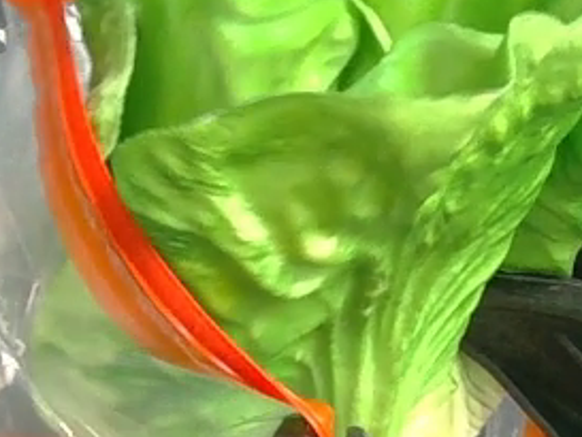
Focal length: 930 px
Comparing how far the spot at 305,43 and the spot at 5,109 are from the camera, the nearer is the spot at 305,43.
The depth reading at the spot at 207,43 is 15 centimeters.
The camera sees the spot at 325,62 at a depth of 15 centimeters.
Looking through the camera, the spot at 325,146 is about 13 centimeters away.
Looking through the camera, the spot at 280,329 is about 14 centimeters away.
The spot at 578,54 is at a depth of 14 centimeters.
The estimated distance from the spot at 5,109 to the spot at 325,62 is 28 centimeters.
